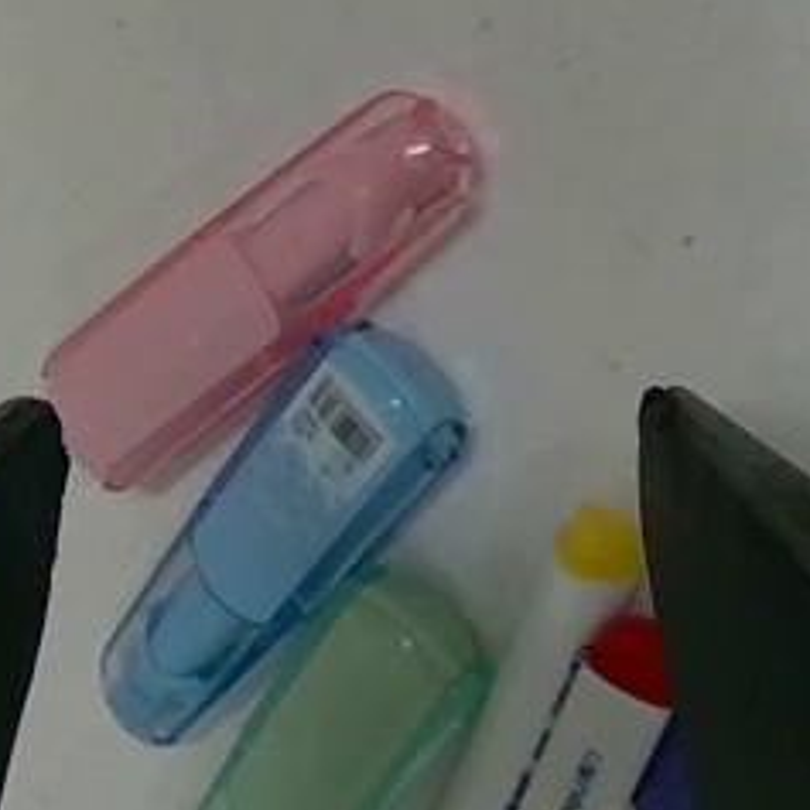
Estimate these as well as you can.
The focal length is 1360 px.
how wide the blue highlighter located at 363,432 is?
2.5 centimetres
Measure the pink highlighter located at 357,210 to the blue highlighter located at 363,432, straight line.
3.2 centimetres
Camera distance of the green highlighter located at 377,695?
20.0 centimetres
